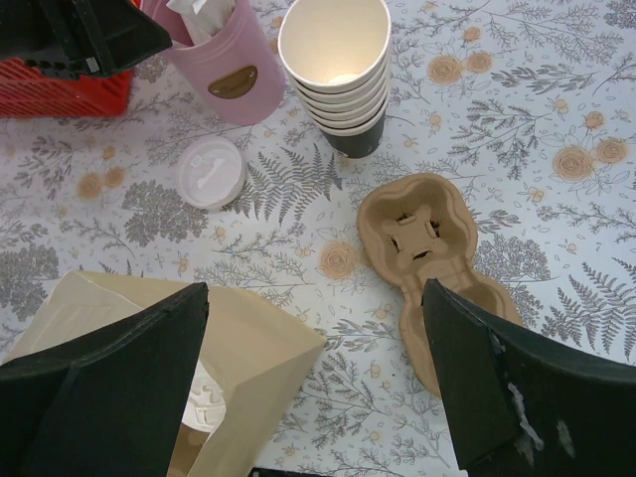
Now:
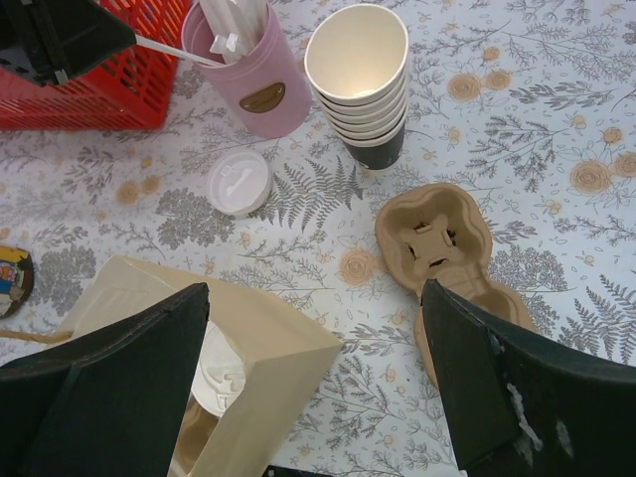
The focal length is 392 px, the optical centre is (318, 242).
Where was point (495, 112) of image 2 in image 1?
[477, 96]
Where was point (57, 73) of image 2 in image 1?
moved
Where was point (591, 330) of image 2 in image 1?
[574, 318]
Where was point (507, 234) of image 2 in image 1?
[490, 223]
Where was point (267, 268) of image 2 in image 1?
[244, 264]
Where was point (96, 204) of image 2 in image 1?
[56, 199]
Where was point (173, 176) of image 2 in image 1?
[139, 167]
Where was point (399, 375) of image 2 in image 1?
[384, 370]
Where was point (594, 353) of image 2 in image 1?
[578, 342]
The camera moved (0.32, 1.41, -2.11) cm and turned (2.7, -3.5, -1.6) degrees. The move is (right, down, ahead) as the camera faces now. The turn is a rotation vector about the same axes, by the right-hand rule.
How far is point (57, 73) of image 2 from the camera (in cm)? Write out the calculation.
Match in image 1: it moved, so can't triangulate
Estimated depth ≈ 26.0 cm
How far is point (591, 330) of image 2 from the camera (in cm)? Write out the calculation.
Match in image 1: (574, 318)
Lens distortion: small
Corrected for the turn = (574, 318) rotated by (-2.7, 3.5, 1.6) degrees = (610, 349)
Shift in x = 610 - 591 = 19 px
Pixels from centre = 610 - 318 = 292 px
Depth = (focal length * move right - pixels from centre * move ahead) / shift = (392 * 0.32 - 292 * (-2.11)) / 19 = (125.44 - (-616.12)) / 19 = 741.56 / 19 = 39.0 cm
